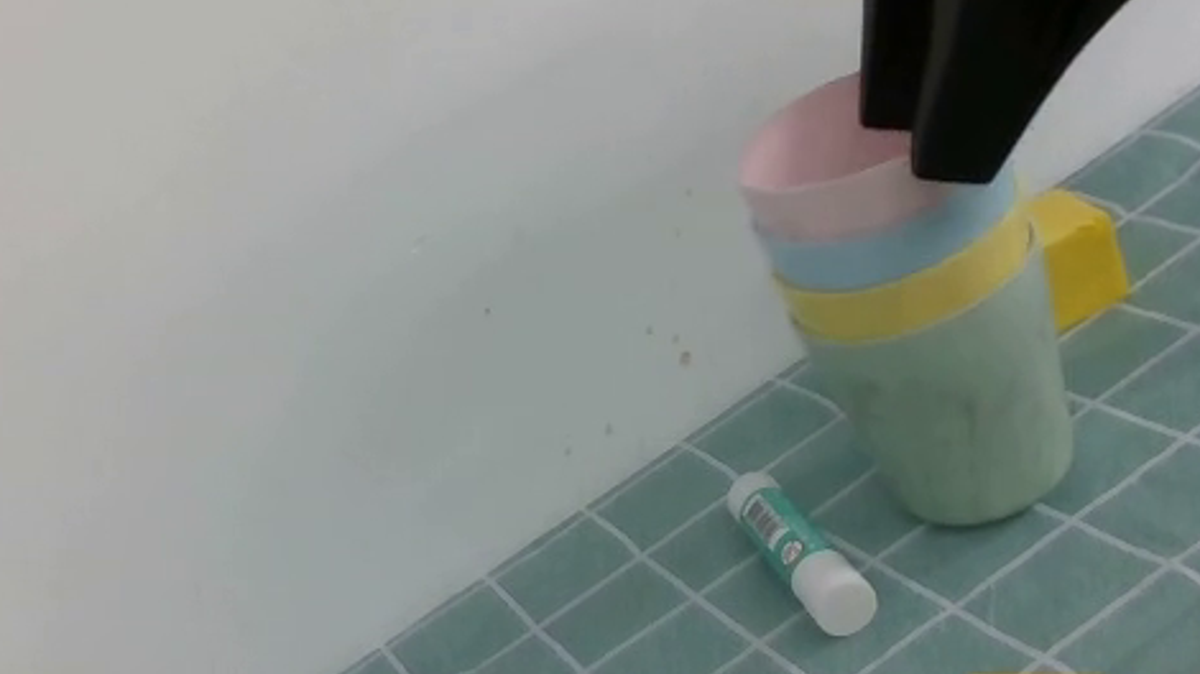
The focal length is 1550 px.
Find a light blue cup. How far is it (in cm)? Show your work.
Position in the image: (859, 264)
Edge pixels: (774, 266), (1010, 210)
Span in pixels = √((1010 − 774)² + (266 − 210)²) = 243 px
True span ≈ 7.1 cm
Depth = focal length × true span / span in pixels = 1550 × 7.1 / 243 = 45.3 cm
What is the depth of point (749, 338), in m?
0.654
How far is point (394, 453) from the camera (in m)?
0.601
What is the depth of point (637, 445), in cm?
64.9
